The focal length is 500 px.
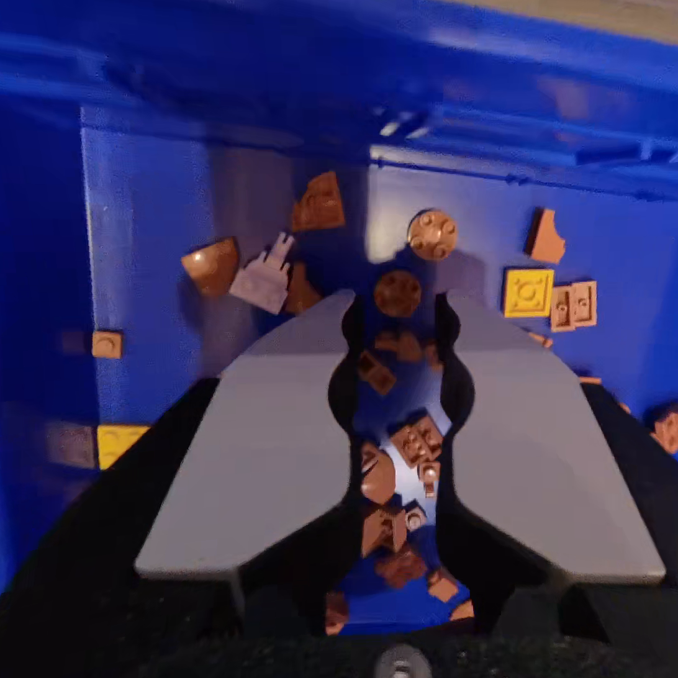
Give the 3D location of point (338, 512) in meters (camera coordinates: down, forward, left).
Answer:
(0.024, 0.071, -0.001)

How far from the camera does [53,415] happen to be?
155mm

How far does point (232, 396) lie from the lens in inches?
3.67

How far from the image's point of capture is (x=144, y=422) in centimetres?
18.2

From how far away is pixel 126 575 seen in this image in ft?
0.218

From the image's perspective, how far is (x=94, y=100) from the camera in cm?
11.2

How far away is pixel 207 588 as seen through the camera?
0.064 meters

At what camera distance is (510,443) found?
78 mm

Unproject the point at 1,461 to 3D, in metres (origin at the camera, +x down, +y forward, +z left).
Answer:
(0.030, 0.135, 0.081)

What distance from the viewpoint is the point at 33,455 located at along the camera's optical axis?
0.485ft

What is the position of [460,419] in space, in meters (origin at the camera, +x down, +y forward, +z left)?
(0.016, 0.099, -0.025)

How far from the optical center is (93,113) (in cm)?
14.5
